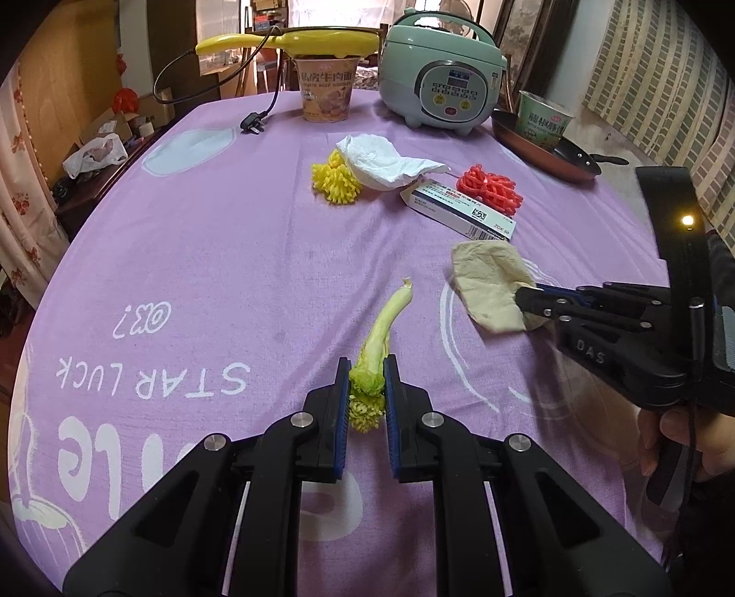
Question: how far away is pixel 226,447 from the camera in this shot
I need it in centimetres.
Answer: Roughly 6 cm from the viewpoint.

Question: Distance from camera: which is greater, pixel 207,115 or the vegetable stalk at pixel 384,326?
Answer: Pixel 207,115.

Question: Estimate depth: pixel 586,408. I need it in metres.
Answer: 0.15 m.

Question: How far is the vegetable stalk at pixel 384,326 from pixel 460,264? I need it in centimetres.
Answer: roughly 10 cm

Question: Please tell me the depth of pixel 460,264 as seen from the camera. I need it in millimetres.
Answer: Estimated at 205 mm.

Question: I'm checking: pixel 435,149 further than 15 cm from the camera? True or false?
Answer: True

